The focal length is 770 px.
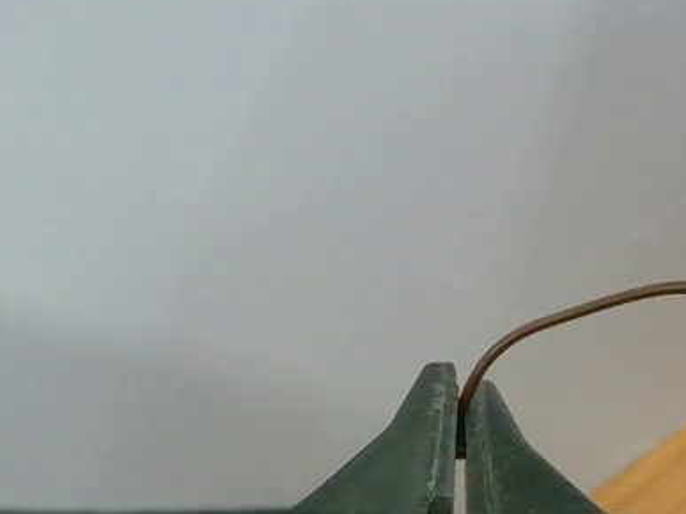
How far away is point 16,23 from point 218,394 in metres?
0.280

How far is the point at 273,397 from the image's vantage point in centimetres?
60.6

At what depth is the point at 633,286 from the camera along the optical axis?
64.5cm

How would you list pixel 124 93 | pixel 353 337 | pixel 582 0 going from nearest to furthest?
1. pixel 124 93
2. pixel 582 0
3. pixel 353 337

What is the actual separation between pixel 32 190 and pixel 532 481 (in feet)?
1.565

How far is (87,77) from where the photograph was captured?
492 millimetres

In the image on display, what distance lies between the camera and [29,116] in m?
0.495

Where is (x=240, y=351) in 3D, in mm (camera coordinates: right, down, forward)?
(-73, 71, 585)

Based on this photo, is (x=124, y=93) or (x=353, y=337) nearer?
(x=124, y=93)

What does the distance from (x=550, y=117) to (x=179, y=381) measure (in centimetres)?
33.8

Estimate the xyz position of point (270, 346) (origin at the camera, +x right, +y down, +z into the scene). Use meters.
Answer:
(-0.052, 0.068, 0.588)

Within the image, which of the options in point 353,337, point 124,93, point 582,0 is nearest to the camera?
point 124,93

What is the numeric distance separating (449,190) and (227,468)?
281 millimetres

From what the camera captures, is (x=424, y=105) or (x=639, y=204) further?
(x=639, y=204)

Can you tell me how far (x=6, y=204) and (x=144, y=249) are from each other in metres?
0.084

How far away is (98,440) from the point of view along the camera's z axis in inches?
23.11

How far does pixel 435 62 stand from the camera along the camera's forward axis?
533 millimetres

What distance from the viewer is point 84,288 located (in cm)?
54.1

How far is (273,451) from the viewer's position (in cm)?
62.4

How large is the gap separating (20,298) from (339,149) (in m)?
0.230

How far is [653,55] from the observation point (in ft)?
1.853

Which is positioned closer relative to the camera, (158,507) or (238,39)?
(238,39)

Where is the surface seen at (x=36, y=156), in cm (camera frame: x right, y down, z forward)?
(-18.3, -6.0, 50.3)
